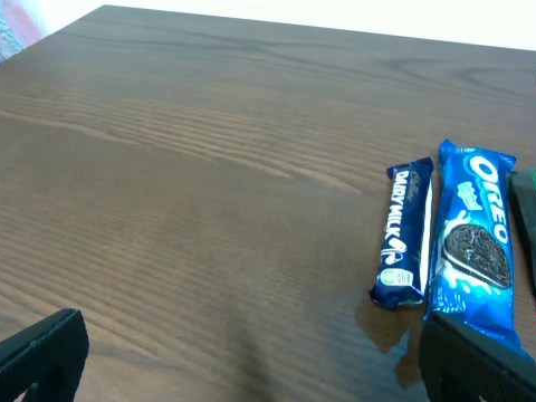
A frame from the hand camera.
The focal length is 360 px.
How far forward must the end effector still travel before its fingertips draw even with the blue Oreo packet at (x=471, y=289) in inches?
3 in
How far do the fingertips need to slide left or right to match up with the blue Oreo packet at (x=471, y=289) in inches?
Right: 5 in
